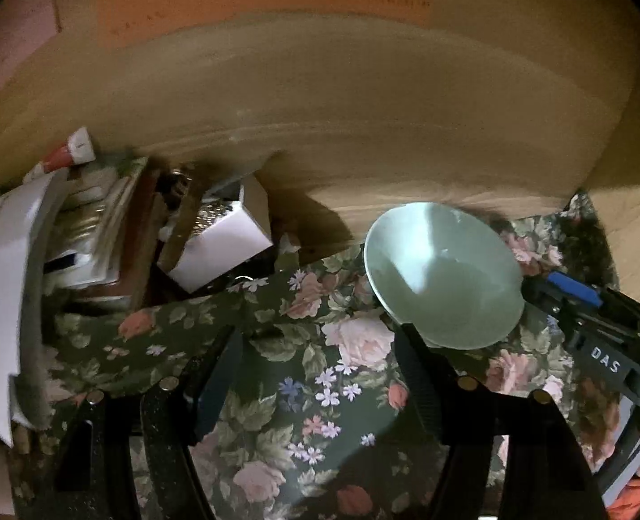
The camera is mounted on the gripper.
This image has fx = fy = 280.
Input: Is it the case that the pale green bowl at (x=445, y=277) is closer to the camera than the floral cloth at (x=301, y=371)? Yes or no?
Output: no
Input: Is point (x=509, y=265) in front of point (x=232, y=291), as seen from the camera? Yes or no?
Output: no
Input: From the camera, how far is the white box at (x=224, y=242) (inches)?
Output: 6.1 inches
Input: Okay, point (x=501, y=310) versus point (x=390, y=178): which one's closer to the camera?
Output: point (x=501, y=310)
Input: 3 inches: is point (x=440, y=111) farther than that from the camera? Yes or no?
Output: yes
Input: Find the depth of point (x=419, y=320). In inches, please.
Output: 8.8 inches
